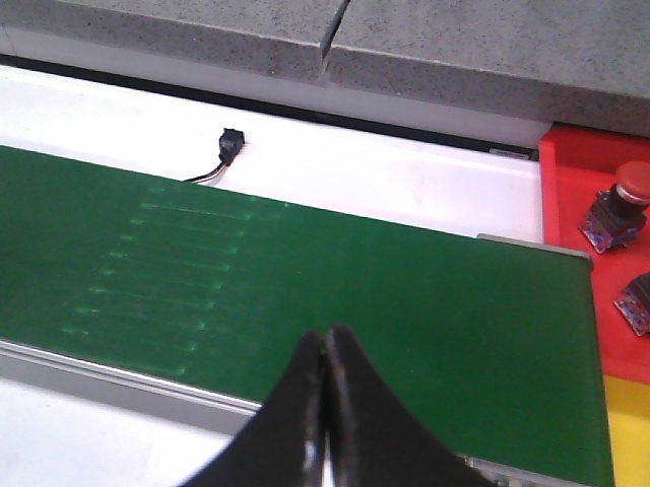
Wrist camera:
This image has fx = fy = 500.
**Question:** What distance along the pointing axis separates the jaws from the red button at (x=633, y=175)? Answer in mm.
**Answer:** roughly 277 millimeters

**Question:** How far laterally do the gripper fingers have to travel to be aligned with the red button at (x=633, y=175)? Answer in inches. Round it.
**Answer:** right 9 inches

